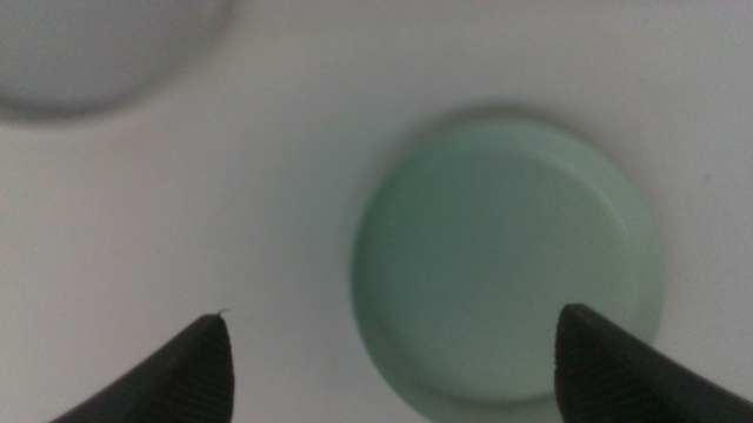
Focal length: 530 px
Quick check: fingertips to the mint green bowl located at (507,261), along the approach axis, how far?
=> Around 0.185 m
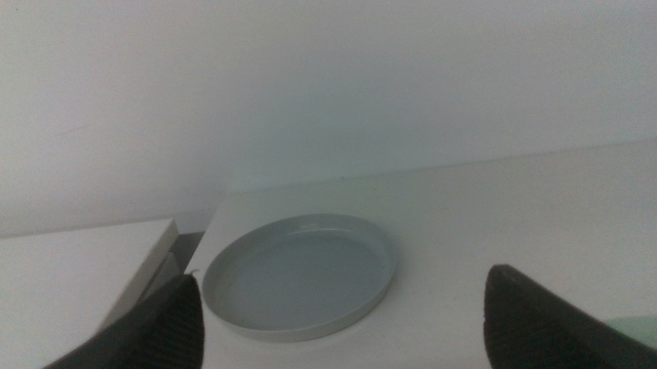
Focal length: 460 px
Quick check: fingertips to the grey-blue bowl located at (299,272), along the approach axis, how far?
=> Around 0.320 m
